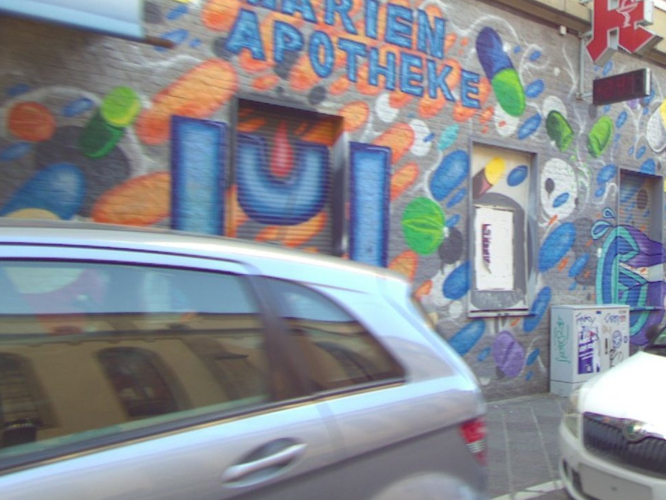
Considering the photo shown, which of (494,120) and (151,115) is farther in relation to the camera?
(494,120)

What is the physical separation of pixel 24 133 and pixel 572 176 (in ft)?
18.8

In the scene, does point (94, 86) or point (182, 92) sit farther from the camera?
point (182, 92)

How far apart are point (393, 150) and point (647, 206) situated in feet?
14.9

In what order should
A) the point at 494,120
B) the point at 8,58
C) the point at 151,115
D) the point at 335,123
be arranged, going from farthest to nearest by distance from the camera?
the point at 494,120
the point at 335,123
the point at 151,115
the point at 8,58

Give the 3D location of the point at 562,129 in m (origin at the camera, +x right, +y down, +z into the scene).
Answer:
(2.67, -1.35, 7.79)

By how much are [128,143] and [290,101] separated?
4.48 feet

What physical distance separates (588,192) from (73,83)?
18.7 ft

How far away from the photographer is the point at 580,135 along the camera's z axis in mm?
8012

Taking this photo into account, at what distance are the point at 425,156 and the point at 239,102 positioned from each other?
190cm

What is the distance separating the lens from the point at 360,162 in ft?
20.6

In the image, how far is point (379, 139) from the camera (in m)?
6.39

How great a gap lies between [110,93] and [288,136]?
154cm

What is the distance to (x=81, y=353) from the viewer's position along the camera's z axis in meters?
3.01

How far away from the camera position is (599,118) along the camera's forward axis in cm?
823

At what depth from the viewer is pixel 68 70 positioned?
16.5 ft

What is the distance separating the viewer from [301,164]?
6.14 meters

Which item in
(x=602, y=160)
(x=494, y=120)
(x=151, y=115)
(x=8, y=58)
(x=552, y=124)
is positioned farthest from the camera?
(x=602, y=160)

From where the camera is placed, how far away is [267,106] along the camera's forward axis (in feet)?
19.6

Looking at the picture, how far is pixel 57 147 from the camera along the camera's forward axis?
495 centimetres

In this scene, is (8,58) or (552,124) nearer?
(8,58)

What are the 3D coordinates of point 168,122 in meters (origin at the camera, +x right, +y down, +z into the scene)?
(-1.20, -0.91, 5.38)

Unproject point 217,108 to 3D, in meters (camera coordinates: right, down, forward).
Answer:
(-0.87, -1.05, 5.55)
